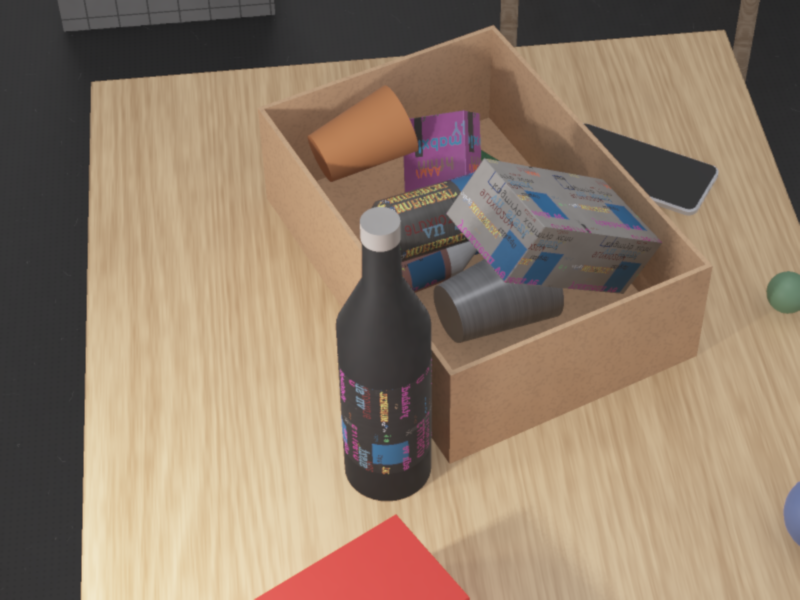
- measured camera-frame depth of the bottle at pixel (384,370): 132 cm
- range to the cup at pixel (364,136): 158 cm
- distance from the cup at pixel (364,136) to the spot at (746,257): 39 cm
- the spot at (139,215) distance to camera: 169 cm
